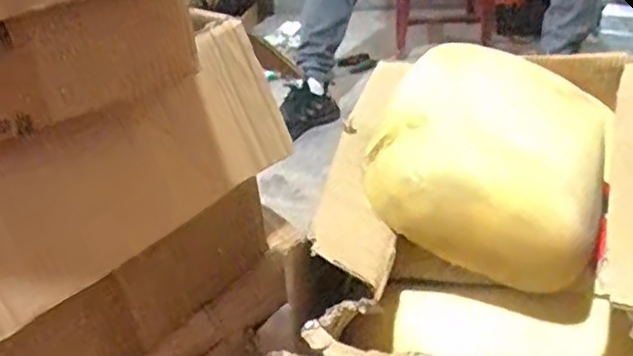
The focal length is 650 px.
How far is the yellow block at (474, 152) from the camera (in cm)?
74.2
